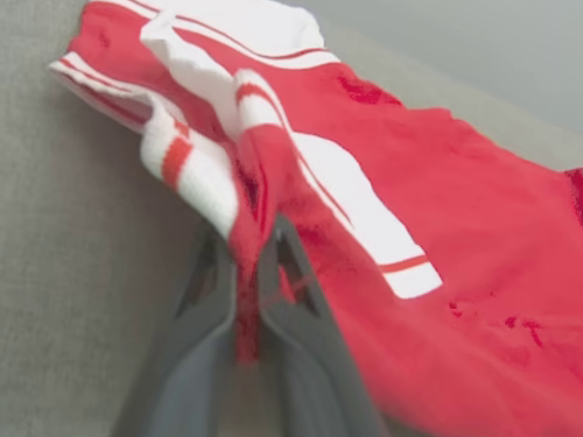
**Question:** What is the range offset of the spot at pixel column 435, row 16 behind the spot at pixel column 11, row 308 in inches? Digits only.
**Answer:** 24.5

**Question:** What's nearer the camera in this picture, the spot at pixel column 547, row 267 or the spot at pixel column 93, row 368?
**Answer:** spot at pixel column 93, row 368

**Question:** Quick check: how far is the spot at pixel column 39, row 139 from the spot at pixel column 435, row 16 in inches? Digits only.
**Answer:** 27.6

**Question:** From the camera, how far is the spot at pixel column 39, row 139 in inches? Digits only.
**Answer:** 8.5

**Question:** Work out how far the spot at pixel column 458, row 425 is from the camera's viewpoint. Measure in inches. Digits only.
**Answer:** 9.0

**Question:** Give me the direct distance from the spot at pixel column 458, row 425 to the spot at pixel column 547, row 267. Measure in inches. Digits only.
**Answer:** 6.8

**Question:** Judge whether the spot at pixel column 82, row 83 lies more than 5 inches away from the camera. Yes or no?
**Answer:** Yes.

